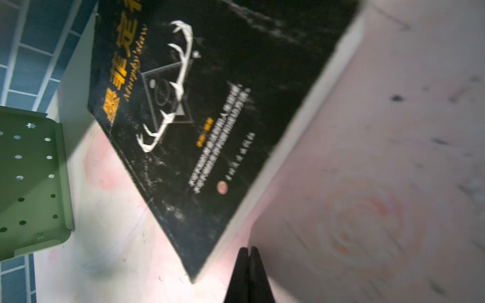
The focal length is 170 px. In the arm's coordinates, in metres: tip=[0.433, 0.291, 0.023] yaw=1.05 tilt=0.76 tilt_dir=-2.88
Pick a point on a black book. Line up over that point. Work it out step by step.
Black book: at (214, 77)
Spot straight below the gripper: (252, 249)
Gap right in the image: about -0.010 m
Gap up in the image: about 0.091 m
Image right, in the arm's axes = (cos(yaw), sin(yaw)) = (cos(1.05), sin(1.05)) = (0.498, 0.867)
Image up, in the arm's axes = (-sin(yaw), cos(yaw)) = (-0.867, 0.498)
Move = gap right * image right + gap up * image up = -0.010 * (0.498, 0.867) + 0.091 * (-0.867, 0.498) = (-0.084, 0.037) m
New position = tip + move = (0.433, 0.291) + (-0.084, 0.037) = (0.349, 0.328) m
Distance to move = sqrt((-0.084)^2 + 0.037^2) = 0.092 m
Lined up before the move (within 0.02 m)? 0.092 >= 0.02, so no
